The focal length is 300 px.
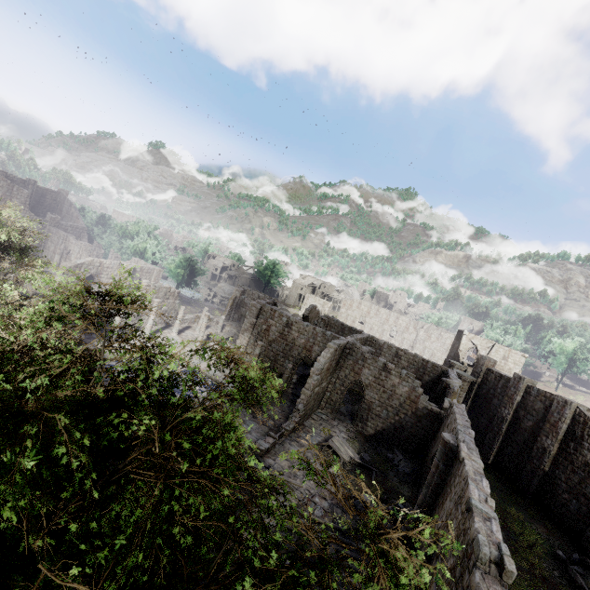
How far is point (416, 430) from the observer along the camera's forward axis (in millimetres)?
24016

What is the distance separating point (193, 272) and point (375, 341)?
34.4 meters

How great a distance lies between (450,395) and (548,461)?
7602 mm

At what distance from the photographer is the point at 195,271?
5335 centimetres

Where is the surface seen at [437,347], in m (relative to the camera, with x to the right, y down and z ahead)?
(31.81, 11.90, 66.18)

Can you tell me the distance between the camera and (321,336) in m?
28.1

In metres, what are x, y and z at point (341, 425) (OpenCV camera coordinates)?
(4.09, 11.46, 25.88)

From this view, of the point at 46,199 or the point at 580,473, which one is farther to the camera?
the point at 46,199

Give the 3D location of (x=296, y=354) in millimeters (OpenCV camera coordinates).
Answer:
(137, 5860, 29092)

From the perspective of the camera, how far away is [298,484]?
55.8 ft

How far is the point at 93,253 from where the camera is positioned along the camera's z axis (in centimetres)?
5078

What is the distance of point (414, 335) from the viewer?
69.1m

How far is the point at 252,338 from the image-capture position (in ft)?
103

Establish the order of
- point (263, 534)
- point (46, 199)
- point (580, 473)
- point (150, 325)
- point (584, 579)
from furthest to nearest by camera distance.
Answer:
point (46, 199), point (150, 325), point (580, 473), point (584, 579), point (263, 534)

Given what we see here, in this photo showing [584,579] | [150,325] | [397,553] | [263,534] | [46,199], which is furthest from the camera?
[46,199]

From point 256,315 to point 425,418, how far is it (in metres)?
17.9

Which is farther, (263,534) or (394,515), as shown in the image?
(394,515)

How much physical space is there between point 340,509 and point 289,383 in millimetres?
13623

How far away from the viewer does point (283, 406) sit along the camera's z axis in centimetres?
2574

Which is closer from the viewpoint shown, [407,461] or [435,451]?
[435,451]

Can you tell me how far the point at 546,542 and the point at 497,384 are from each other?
43.3 ft

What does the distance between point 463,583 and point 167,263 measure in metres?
52.2

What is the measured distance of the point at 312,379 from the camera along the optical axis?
75.1 feet
